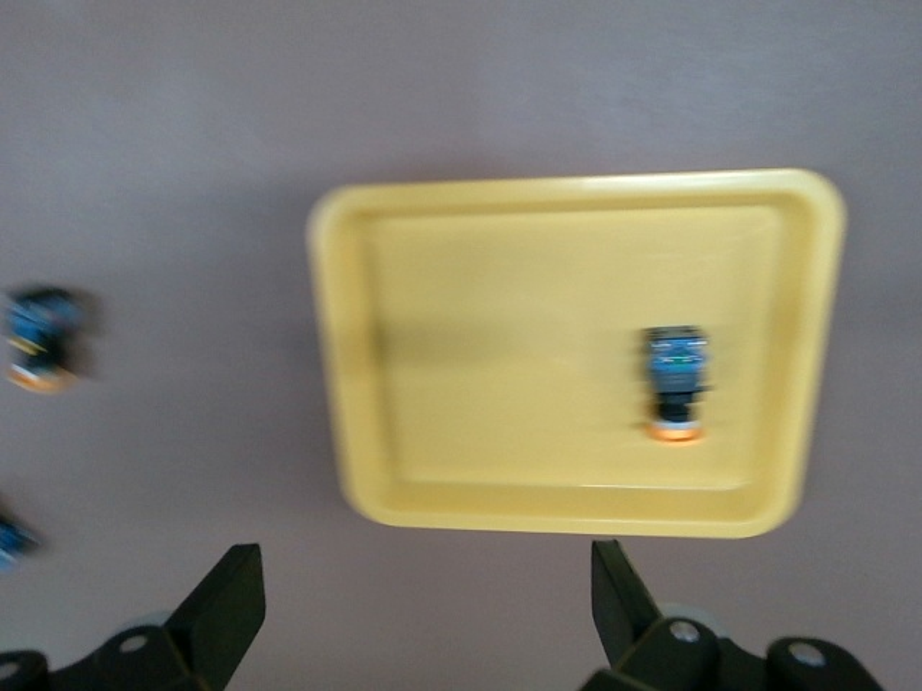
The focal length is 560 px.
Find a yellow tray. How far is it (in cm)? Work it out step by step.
Position in the image: (487, 308)
Endpoints: (327, 370), (821, 350)
Size in the image = √((821 - 327)² + (370 - 350)²) = 494 px
True size ≈ 33.7 cm
Depth = focal length · true size / size in the image = 560 · 33.7 / 494 = 38.2 cm
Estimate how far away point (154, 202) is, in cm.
41.0
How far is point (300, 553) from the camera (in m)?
0.504
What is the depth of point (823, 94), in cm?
32.8
